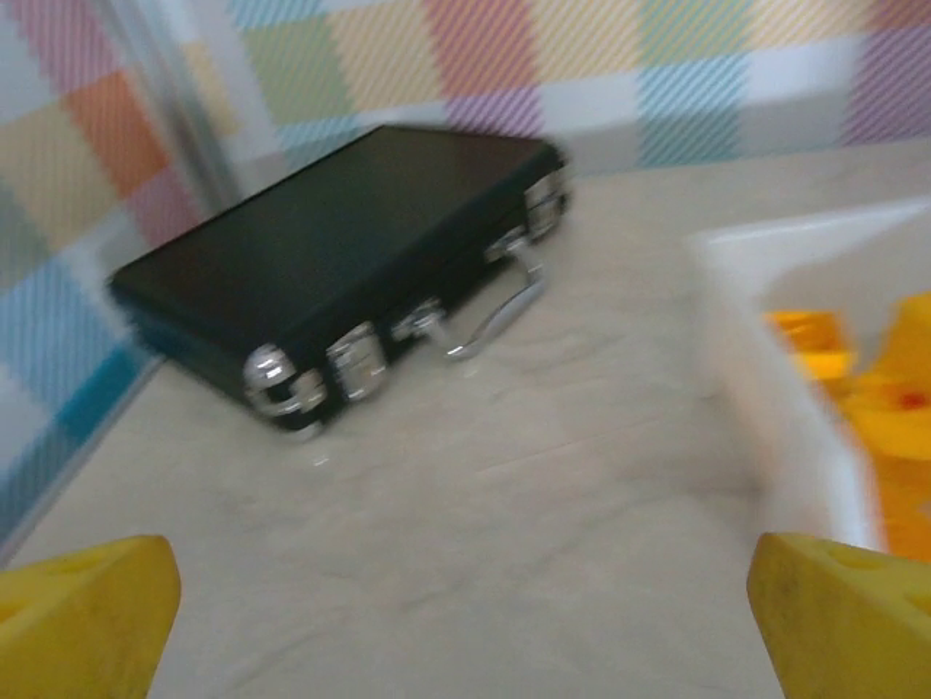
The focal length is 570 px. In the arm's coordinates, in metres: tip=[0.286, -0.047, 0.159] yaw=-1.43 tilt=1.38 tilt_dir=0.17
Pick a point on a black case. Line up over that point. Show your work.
Black case: at (335, 277)
Spot straight below the gripper: below the image
Gap right in the image ≈ -0.082 m
Gap up in the image ≈ 0.238 m
Image right, in the arm's axes = (cos(yaw), sin(yaw)) = (cos(-1.43), sin(-1.43)) = (0.140, -0.990)
Image up, in the arm's axes = (-sin(yaw), cos(yaw)) = (0.990, 0.140)
Move = gap right × image right + gap up × image up = -0.082 × (0.140, -0.990) + 0.238 × (0.990, 0.140) = (0.224, 0.115) m
Goal = tip + move = (0.286, -0.047) + (0.224, 0.115) = (0.510, 0.068) m
Length of the move = √(0.224² + 0.115²) = 0.252 m
Already lined up (within 0.02 m)? 0.252 ≥ 0.02, so no
